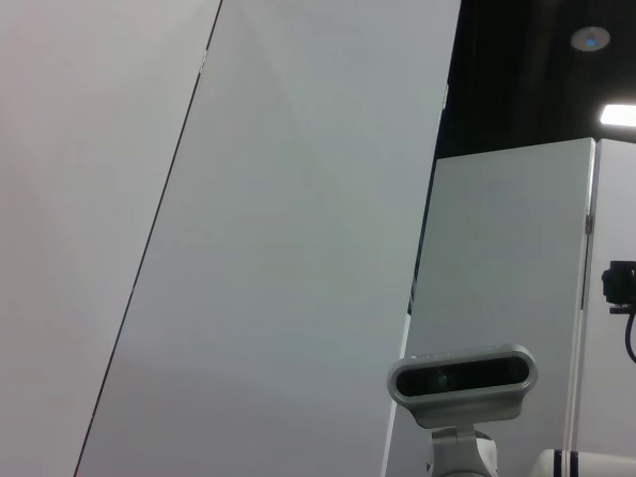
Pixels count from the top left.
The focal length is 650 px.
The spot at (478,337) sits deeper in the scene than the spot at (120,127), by 517 millimeters.
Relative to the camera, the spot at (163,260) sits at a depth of 931 millimeters.
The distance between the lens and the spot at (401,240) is 915 millimeters.
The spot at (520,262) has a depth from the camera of 1407 millimeters.
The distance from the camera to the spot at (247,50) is 1045 millimeters.
